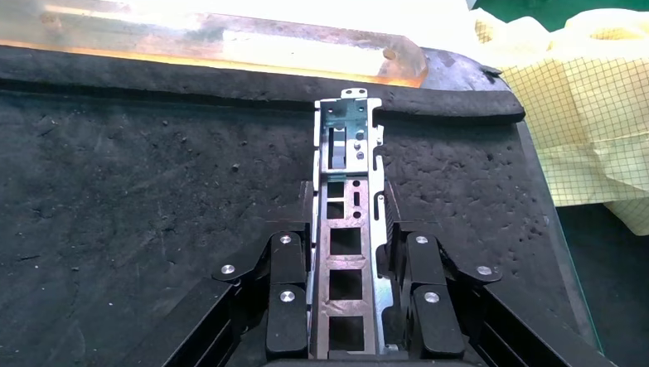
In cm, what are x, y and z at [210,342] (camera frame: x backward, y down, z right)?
(-9.0, 4.0, -2.9)

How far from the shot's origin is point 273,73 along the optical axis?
218 mm

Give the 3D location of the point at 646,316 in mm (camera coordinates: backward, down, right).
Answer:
(-290, 110, 265)

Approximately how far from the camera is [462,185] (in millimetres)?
208

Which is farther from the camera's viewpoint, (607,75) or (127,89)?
(607,75)

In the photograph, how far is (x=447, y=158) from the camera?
0.704 ft

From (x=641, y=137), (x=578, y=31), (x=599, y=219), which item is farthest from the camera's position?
(x=578, y=31)

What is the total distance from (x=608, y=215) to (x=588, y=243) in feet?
0.13

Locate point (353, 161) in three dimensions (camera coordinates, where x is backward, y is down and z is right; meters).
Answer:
(-0.162, -0.010, 0.013)

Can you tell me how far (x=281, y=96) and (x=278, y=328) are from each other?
0.15m

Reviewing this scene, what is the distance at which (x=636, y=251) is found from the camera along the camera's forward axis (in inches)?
12.41

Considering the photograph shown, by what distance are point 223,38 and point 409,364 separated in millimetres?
215

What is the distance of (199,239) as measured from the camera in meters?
0.17

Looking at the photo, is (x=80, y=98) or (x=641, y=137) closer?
(x=80, y=98)

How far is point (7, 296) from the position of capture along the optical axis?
0.468ft

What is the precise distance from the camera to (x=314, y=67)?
0.740 feet

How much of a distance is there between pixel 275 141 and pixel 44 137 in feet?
0.37

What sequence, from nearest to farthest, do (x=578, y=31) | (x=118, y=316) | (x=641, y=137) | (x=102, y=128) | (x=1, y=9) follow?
(x=118, y=316), (x=102, y=128), (x=1, y=9), (x=641, y=137), (x=578, y=31)

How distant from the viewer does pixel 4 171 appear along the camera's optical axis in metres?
0.17

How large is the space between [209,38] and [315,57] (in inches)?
2.58

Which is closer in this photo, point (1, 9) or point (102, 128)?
point (102, 128)

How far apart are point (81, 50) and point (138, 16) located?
1.57 inches

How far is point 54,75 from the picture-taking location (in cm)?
18.7
